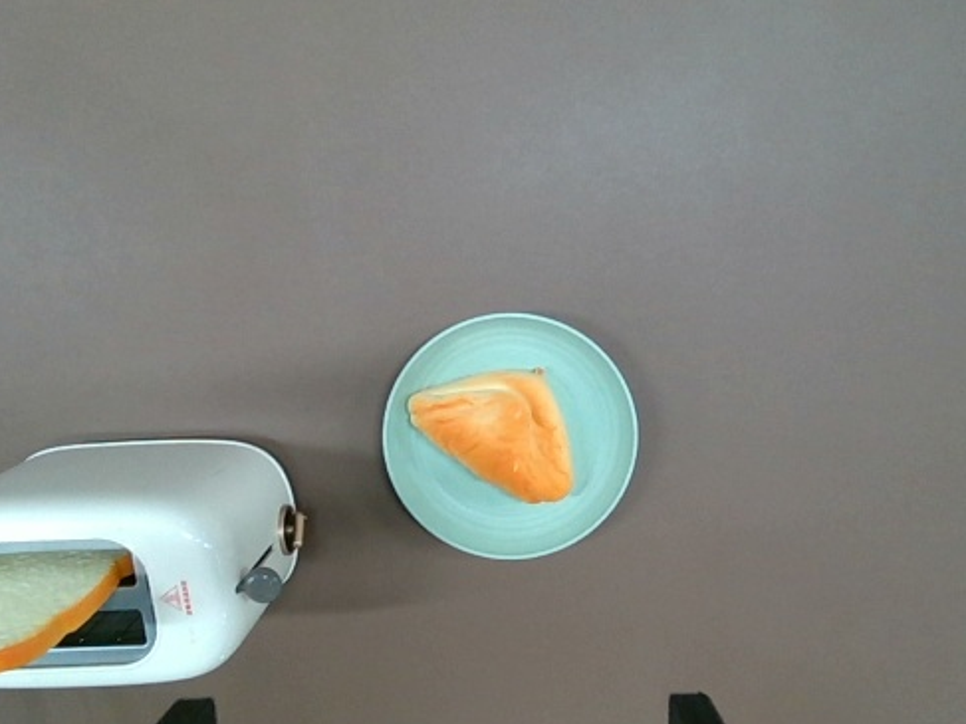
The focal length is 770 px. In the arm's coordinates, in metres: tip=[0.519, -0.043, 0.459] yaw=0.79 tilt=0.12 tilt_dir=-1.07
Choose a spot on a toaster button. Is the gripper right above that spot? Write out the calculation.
Toaster button: at (260, 586)
Spot straight below the gripper: (507, 354)
Offset right in the image ≈ -0.161 m
Offset up in the image ≈ -0.129 m
Image right, in the arm's axes = (cos(yaw), sin(yaw)) = (cos(0.79), sin(0.79)) = (0.704, 0.710)
Image up, in the arm's axes = (-sin(yaw), cos(yaw)) = (-0.710, 0.704)
Move = offset right × image right + offset up × image up = -0.161 × (0.704, 0.710) + (-0.129) × (-0.710, 0.704) = (-0.022, -0.205) m
New position = tip + move = (0.519, -0.043) + (-0.022, -0.205) = (0.497, -0.248) m
Distance to move = √((-0.022)² + (-0.205)²) = 0.206 m
Lined up (within 0.02 m)? 0.206 ≥ 0.02, so no
